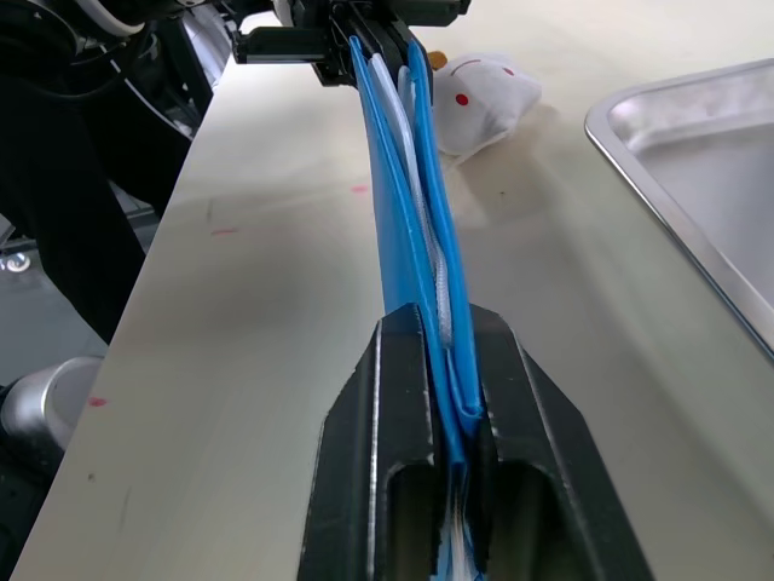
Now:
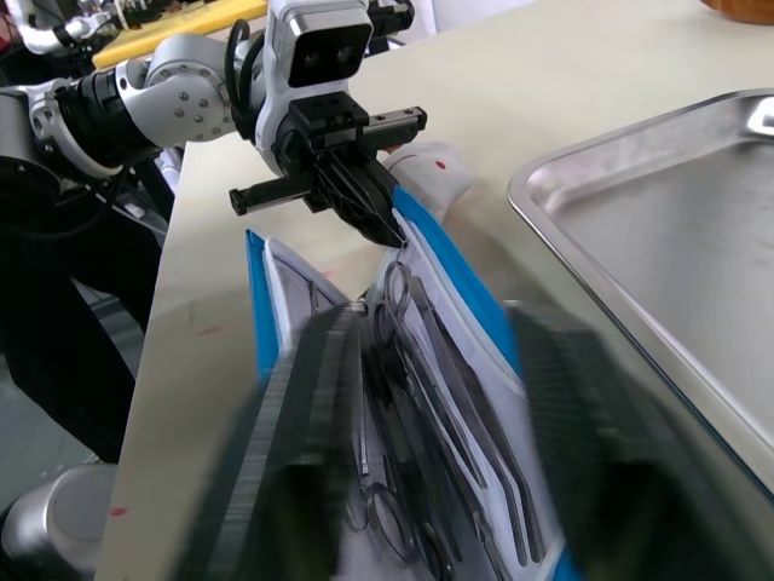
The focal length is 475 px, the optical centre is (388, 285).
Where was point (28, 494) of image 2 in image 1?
[31, 375]
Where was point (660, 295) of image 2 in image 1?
[757, 263]
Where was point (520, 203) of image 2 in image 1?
[600, 136]
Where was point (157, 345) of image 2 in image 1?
[169, 240]
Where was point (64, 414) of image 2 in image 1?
[88, 311]
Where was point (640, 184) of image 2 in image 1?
[746, 136]
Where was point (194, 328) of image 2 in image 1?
[209, 228]
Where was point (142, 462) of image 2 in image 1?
[130, 356]
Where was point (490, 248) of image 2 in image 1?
[552, 184]
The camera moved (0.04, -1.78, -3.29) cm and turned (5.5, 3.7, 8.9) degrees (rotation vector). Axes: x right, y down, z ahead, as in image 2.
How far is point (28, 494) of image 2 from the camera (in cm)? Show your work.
Match in image 1: (31, 375)
Lens distortion: too large to triangulate
Depth ≈ 36.1 cm
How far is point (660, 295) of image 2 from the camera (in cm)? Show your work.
Match in image 1: (757, 263)
Lens distortion: small
With the camera's turn undone = (757, 263) rotated by (-5.5, -3.7, -8.9) degrees = (705, 257)
Parallax in x = 705 − 660 = 45 px
Pixels from centre = 705 − 388 = 317 px
Depth = (focal length × move right − pixels from centre × move ahead) ÷ parallax = (475 × 0.04 − 317 × (-3.29)) ÷ 45 = (19 − (-1042.93)) ÷ 45 = 1061.93 ÷ 45 = 23.6 cm
